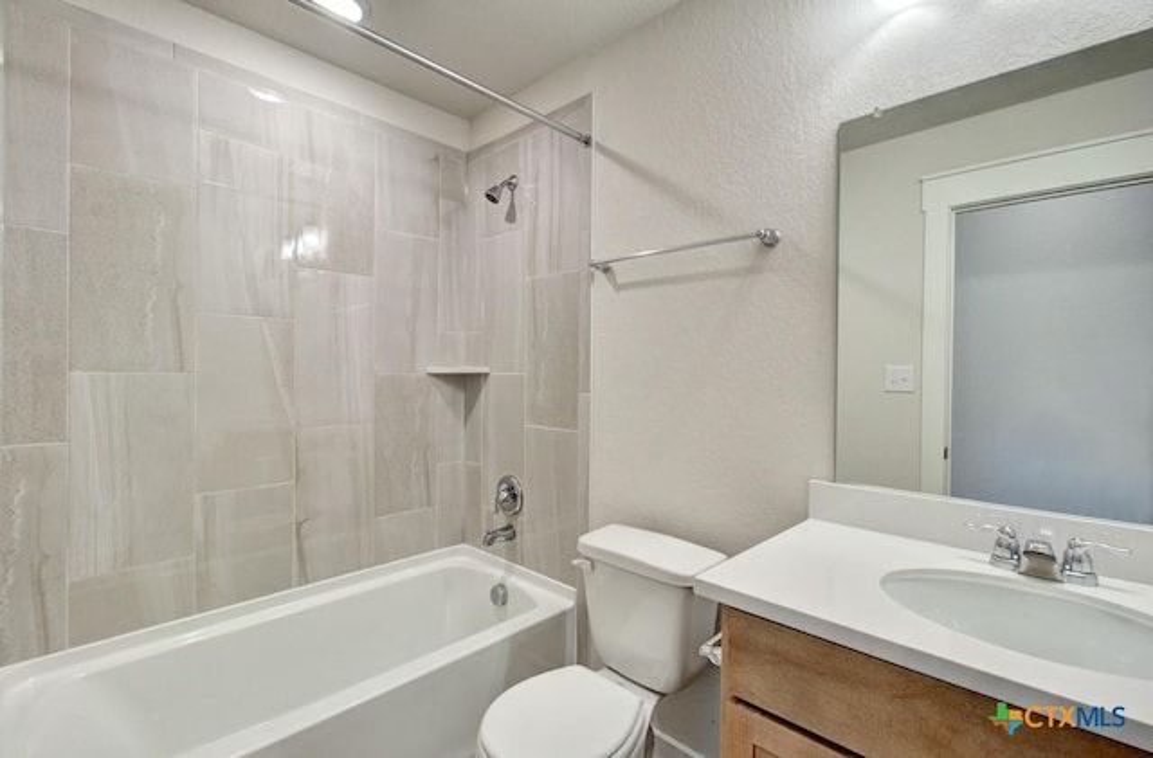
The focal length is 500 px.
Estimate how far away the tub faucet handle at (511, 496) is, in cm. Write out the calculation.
Opposite edges: (509, 474), (509, 517)
Physical size ≈ 18.7 cm
Size in the image = 517 - 474 = 43 px
Depth = focal length × physical size / size in the image = 500 × 18.7 / 43 = 217.4 cm
